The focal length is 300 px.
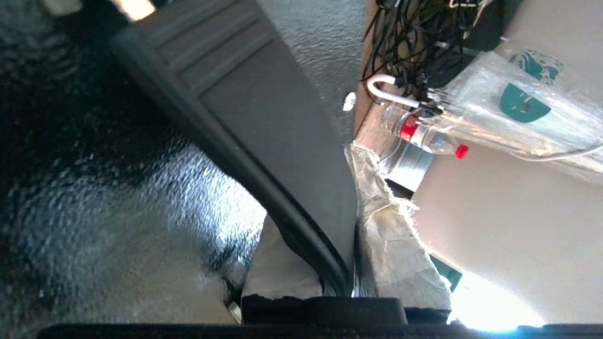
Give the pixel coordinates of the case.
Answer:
[276,119]

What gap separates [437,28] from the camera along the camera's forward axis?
64.3 centimetres

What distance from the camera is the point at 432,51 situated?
0.667 m

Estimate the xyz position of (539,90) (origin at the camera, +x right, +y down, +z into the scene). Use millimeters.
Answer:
(379, -128, 473)

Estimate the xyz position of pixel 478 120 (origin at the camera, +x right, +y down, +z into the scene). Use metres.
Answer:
(0.305, -0.086, 0.515)

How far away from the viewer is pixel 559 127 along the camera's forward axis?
47.1 cm

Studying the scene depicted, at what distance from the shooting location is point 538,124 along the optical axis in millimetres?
480

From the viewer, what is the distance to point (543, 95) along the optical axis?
471 mm

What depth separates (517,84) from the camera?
0.484 meters

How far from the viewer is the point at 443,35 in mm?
657

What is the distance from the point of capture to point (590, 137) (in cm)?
46.0
